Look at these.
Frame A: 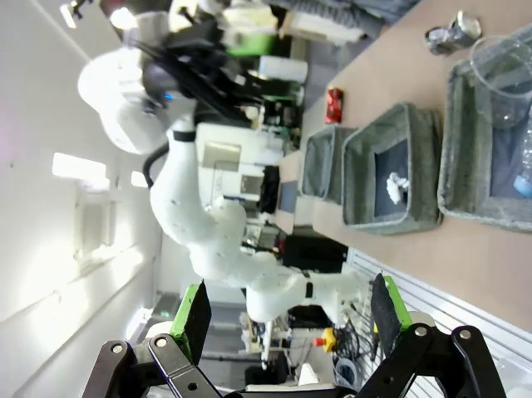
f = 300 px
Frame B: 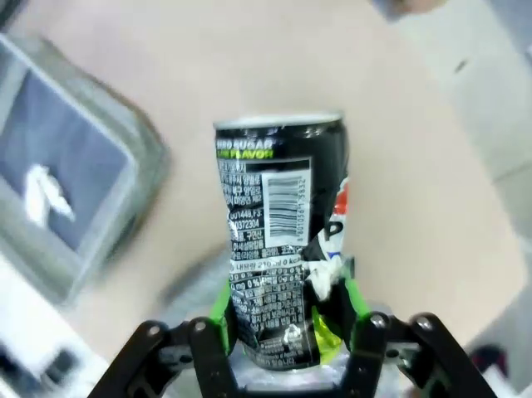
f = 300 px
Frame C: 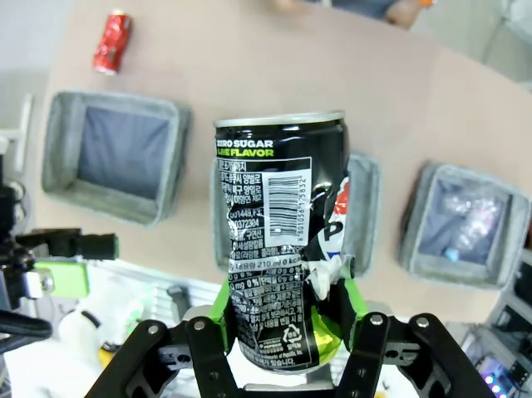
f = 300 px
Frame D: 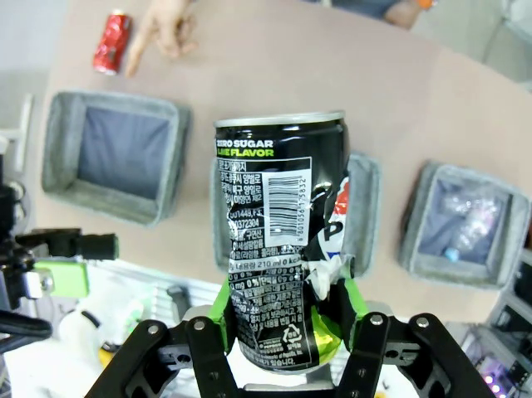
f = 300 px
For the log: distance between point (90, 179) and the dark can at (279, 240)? 0.61 m
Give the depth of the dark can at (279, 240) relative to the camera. 0.11 m
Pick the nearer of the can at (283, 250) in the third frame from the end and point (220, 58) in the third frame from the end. the can at (283, 250) in the third frame from the end
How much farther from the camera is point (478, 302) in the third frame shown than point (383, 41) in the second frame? 0.33 m
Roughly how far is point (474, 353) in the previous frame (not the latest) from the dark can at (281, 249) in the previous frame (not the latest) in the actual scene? 2.17 m
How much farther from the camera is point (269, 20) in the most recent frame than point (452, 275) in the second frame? 0.17 m
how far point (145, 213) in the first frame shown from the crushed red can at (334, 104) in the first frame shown 5.03 m
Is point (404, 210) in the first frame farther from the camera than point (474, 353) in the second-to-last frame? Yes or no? no
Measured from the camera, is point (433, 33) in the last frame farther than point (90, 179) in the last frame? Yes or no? yes
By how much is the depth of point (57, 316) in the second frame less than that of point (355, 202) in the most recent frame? 0.18 m
